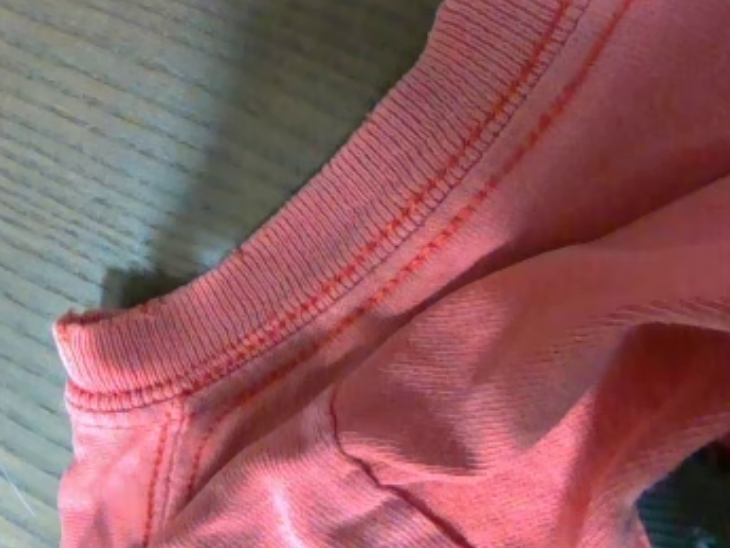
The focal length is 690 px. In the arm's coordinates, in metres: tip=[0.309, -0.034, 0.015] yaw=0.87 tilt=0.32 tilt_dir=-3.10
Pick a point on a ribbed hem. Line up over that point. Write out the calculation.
Ribbed hem: pixel (149, 354)
Spot straight below the gripper: (330, 412)
Offset right in the image ≈ -0.034 m
Offset up in the image ≈ 0.004 m
Image right, in the arm's axes = (cos(yaw), sin(yaw)) = (cos(0.87), sin(0.87)) = (0.645, 0.764)
Image up, in the arm's axes = (-sin(yaw), cos(yaw)) = (-0.764, 0.645)
Move = offset right × image right + offset up × image up = -0.034 × (0.645, 0.764) + 0.004 × (-0.764, 0.645) = (-0.025, -0.023) m
Target = tip + move = (0.309, -0.034) + (-0.025, -0.023) = (0.284, -0.057) m
Distance to move = √((-0.025)² + (-0.023)²) = 0.034 m
Already lined up (within 0.02 m)? 0.034 ≥ 0.02, so no
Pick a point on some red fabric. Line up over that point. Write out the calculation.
Red fabric: pixel (623, 259)
Spot straight below the gripper: (330, 412)
Offset right in the image ≈ 0.041 m
Offset up in the image ≈ 0.028 m
Image right, in the arm's axes = (cos(yaw), sin(yaw)) = (cos(0.87), sin(0.87)) = (0.645, 0.764)
Image up, in the arm's axes = (-sin(yaw), cos(yaw)) = (-0.764, 0.645)
Move = offset right × image right + offset up × image up = 0.041 × (0.645, 0.764) + 0.028 × (-0.764, 0.645) = (0.005, 0.049) m
Target = tip + move = (0.309, -0.034) + (0.005, 0.049) = (0.314, 0.015) m
Distance to move = √(0.005² + 0.049²) = 0.049 m
Already lined up (within 0.02 m)? 0.049 ≥ 0.02, so no
